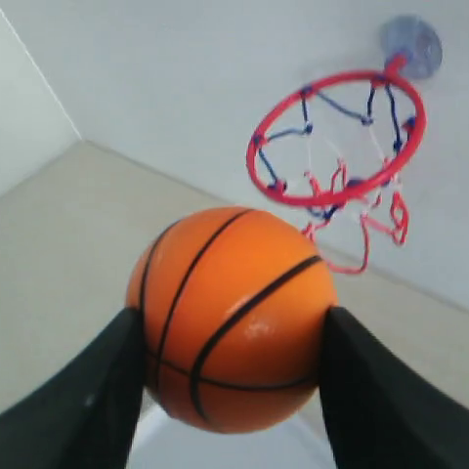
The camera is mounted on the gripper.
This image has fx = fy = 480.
**Depth to the orange ball at pixel <232, 288>, please.**
The depth is 10.5 centimetres.

**Ignore everything else; how wide is the orange ball at pixel <232, 288>?**
Around 4.7 centimetres, I'd say.

